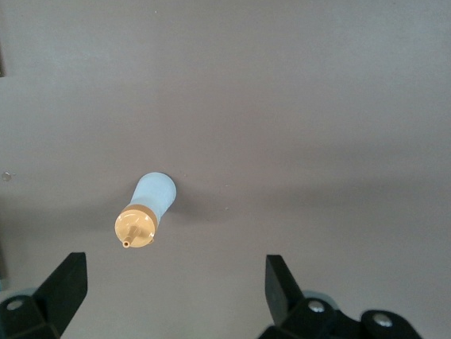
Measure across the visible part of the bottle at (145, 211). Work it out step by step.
True span ≈ 4.7 cm
Endpoints: (129, 203), (160, 218)
Span in the image = √((160 - 129)² + (218 - 203)²) = 34 px
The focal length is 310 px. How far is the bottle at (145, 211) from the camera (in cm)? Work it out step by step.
Distance from the camera = focal length · true span / span in the image = 310 · 4.7 / 34 = 42.9 cm
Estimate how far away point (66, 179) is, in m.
0.556
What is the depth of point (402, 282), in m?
0.564
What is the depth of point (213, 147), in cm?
53.3
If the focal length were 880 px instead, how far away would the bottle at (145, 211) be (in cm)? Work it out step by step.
Distance from the camera = focal length · true span / span in the image = 880 · 4.7 / 34 = 121.6 cm
